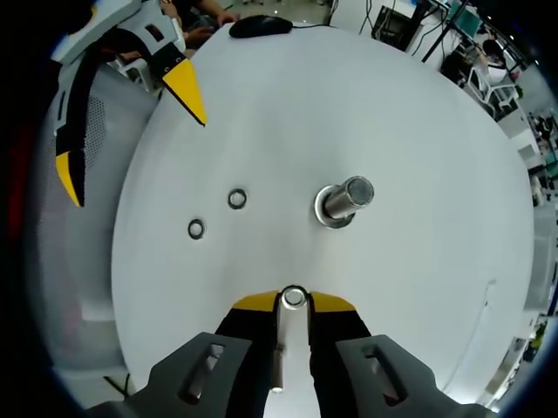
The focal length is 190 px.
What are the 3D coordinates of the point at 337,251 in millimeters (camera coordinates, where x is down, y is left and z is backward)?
(34, -46, -155)

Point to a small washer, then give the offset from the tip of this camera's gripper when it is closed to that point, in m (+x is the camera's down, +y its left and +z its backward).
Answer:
[294, 298], offset (-0.001, -0.003, 0.003)

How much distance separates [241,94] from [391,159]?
184 mm

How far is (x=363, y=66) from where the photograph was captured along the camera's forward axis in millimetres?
193

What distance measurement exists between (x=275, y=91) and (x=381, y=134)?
129 mm

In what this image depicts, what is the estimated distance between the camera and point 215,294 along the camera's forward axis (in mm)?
148

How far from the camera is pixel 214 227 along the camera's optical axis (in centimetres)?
15.7

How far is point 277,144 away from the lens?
16.9 centimetres

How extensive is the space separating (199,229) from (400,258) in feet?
0.641

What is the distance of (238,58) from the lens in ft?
0.633

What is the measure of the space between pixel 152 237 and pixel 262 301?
5.69 inches

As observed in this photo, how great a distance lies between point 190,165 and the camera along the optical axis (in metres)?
0.166

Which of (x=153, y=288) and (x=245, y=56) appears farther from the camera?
(x=245, y=56)

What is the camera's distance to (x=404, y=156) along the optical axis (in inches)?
6.71

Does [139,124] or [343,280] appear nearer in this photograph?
[343,280]

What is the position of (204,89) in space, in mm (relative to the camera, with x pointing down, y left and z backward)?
(-159, 103, -183)

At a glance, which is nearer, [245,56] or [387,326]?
[387,326]

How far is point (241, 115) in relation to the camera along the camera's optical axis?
175 millimetres

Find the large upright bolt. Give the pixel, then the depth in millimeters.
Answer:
(346, 199), 101 millimeters
